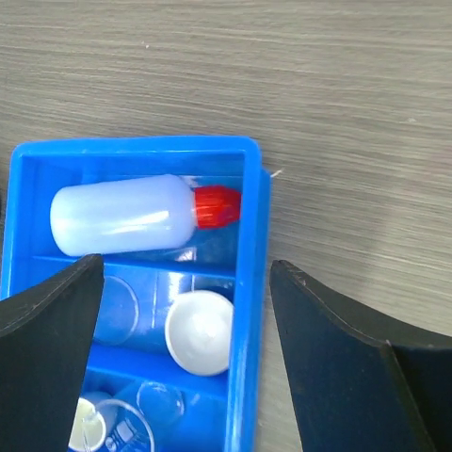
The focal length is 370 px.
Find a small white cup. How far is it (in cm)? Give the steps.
Position in the image: (200, 315)
Edges: (194, 372), (201, 290)
Size in the image = √((201 − 194)² + (372 − 290)²) = 82 px
Real size ≈ 6.3 cm
Depth = focal length × real size / size in the image = 370 × 6.3 / 82 = 28.4 cm
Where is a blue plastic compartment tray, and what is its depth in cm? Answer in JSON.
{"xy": [222, 261], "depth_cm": 31.3}
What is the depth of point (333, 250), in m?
0.29
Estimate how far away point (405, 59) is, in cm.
27.7
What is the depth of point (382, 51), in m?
0.28
